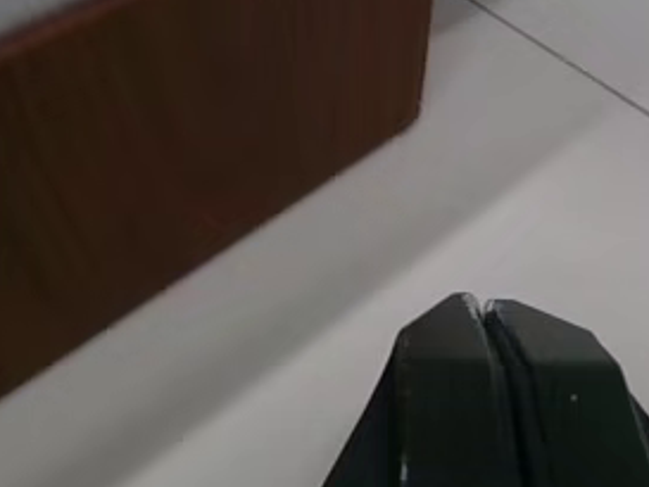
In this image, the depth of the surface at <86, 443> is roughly 12.3 cm.
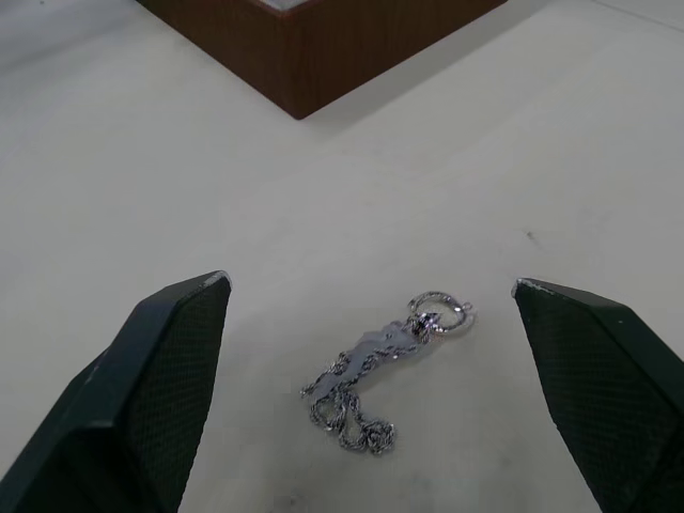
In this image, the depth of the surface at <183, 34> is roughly 24.0 cm.
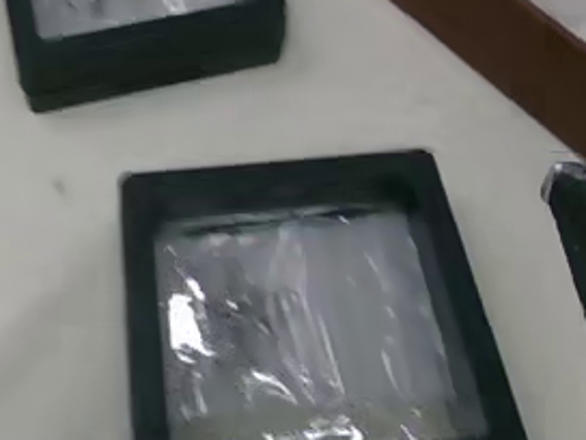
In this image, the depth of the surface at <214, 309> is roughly 17.1 cm.
